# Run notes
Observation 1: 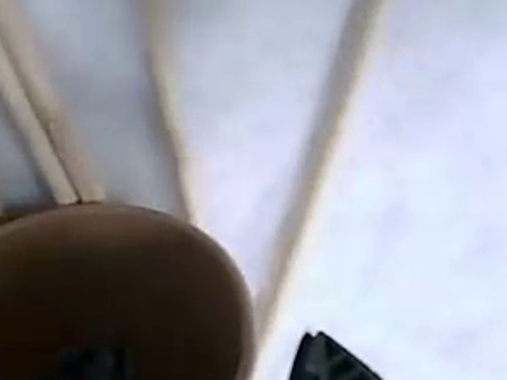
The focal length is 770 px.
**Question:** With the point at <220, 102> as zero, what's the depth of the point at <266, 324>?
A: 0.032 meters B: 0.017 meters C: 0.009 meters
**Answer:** A

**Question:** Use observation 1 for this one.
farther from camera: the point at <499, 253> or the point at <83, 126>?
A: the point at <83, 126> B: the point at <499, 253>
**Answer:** B

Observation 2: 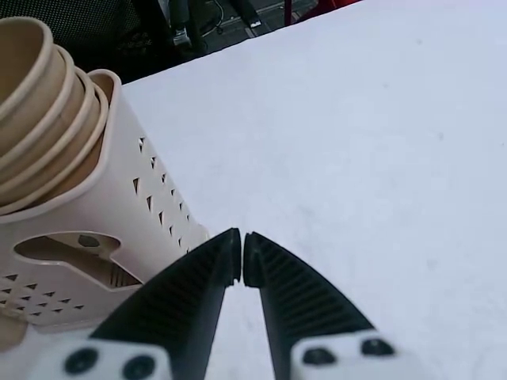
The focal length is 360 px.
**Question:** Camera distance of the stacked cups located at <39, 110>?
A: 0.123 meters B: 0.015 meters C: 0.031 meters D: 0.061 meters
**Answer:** A

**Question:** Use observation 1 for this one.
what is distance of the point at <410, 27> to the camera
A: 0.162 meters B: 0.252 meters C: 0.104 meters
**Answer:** A

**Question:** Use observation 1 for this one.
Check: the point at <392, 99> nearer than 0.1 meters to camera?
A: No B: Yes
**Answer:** A

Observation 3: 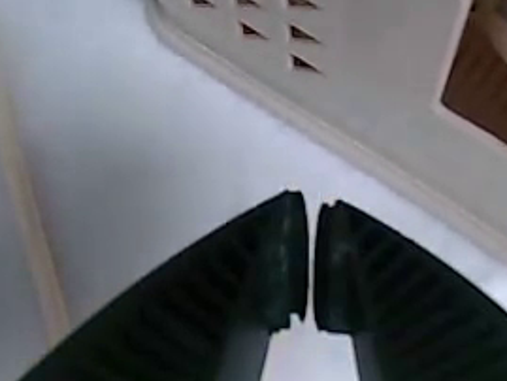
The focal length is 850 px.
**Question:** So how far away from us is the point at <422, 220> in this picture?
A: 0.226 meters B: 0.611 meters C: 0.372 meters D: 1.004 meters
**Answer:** A

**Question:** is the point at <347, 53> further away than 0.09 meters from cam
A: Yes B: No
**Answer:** A

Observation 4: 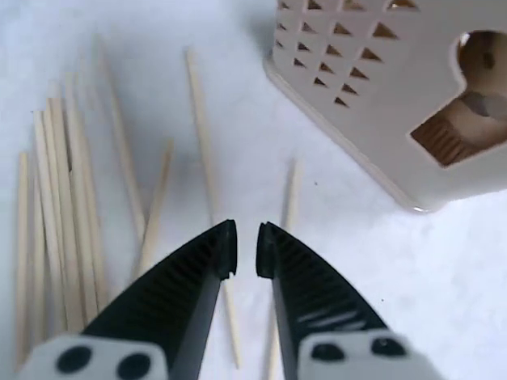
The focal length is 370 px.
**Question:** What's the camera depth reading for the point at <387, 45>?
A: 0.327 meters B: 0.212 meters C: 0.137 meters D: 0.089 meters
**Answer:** C

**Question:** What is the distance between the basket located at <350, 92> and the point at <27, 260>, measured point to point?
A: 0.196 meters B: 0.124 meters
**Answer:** A

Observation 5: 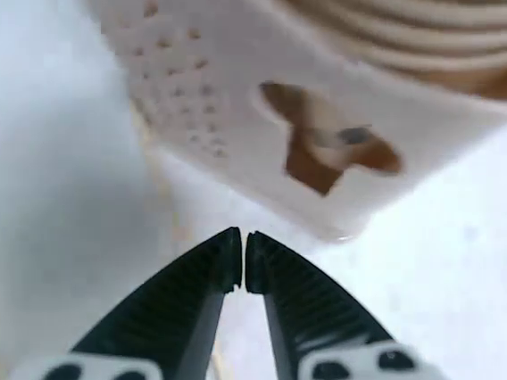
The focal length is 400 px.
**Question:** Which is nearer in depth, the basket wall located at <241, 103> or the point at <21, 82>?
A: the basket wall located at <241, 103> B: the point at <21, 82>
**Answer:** A

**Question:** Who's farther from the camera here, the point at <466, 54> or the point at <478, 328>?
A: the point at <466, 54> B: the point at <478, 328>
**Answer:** B

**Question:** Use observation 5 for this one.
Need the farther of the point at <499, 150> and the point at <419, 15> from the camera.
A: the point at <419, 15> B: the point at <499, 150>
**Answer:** B

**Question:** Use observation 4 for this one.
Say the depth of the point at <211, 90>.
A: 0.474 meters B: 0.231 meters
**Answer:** B

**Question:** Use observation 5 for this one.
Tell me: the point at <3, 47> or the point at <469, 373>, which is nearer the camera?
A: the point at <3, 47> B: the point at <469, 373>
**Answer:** B

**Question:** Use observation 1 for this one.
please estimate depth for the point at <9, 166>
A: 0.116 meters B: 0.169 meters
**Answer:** B

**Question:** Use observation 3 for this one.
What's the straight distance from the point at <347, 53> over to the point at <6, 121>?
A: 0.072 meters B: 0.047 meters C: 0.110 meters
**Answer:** C

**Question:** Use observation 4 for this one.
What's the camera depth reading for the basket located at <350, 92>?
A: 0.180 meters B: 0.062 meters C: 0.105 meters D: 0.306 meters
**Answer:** A

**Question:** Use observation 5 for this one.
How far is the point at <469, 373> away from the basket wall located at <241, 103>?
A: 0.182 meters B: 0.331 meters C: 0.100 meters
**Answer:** A

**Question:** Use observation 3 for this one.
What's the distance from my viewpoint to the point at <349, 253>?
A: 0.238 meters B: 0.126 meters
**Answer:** B

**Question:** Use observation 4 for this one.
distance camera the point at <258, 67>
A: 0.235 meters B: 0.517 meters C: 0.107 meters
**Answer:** A

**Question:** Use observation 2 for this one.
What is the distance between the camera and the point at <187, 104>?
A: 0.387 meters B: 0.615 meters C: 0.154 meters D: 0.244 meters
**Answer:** A

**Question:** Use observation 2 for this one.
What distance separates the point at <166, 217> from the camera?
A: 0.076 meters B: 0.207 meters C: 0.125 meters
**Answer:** B

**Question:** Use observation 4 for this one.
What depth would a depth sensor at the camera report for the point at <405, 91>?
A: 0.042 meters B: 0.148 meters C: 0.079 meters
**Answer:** B

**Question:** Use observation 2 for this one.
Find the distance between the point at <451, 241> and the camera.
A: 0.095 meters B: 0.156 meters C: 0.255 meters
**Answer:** C

